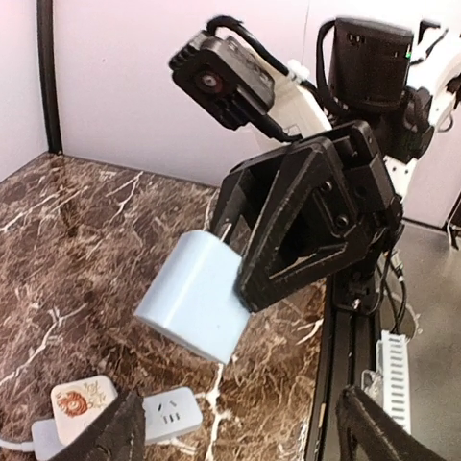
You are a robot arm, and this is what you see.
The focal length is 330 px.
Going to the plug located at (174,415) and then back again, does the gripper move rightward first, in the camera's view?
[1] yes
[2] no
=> 2
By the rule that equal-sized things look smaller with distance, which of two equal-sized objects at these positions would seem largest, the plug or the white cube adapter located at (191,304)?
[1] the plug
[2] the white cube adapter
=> 2
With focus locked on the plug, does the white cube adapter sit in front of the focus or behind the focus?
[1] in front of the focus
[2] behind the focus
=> 1
